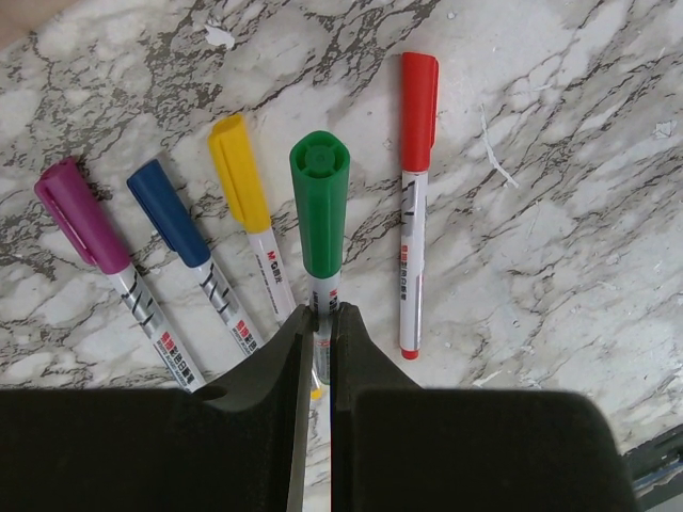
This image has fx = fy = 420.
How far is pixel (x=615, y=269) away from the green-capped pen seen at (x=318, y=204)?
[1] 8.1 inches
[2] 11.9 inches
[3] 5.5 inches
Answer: 1
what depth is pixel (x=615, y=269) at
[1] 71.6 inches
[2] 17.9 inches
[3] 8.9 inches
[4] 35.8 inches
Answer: 3
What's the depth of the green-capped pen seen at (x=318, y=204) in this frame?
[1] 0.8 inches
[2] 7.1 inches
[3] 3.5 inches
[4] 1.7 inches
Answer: 3
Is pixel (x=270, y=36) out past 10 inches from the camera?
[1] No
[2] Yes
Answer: 1
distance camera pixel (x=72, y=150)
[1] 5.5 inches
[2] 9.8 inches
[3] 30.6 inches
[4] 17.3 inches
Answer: 1
